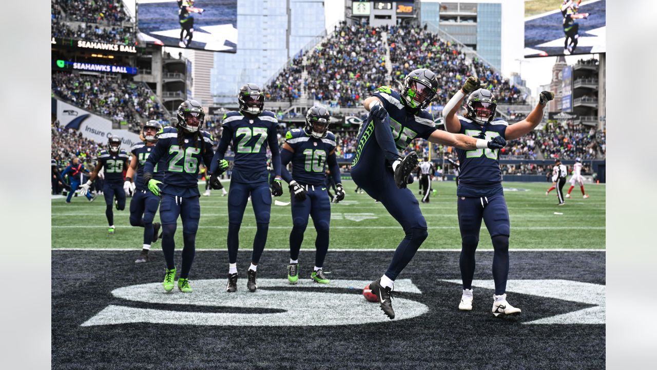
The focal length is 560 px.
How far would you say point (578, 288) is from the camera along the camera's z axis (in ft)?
19.2

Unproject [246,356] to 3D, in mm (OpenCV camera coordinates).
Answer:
(-539, 1123, 3680)

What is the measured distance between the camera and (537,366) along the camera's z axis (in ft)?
11.5

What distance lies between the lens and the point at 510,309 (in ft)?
15.3

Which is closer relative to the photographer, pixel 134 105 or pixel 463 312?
pixel 463 312

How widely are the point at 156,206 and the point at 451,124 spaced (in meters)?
4.82

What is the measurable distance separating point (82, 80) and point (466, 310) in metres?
45.6

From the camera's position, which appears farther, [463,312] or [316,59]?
[316,59]

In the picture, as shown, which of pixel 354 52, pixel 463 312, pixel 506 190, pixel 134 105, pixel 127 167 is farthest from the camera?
pixel 354 52

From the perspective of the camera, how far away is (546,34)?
168 ft

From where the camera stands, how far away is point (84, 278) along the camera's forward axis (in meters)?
6.39

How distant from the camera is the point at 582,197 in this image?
22797 mm

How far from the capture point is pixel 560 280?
249 inches

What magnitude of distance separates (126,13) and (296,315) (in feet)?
177

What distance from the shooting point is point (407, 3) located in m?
64.0

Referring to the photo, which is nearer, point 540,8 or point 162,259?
point 162,259

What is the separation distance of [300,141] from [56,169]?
1917 cm

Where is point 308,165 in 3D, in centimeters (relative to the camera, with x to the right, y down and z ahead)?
(-24, -23, 671)

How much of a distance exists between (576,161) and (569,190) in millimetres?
1229

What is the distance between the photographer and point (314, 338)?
411 cm

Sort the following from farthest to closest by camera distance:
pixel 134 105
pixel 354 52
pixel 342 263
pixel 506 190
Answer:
pixel 354 52
pixel 134 105
pixel 506 190
pixel 342 263

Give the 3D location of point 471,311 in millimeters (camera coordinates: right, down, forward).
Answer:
(1270, 1120, 4977)

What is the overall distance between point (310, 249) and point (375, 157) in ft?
15.3
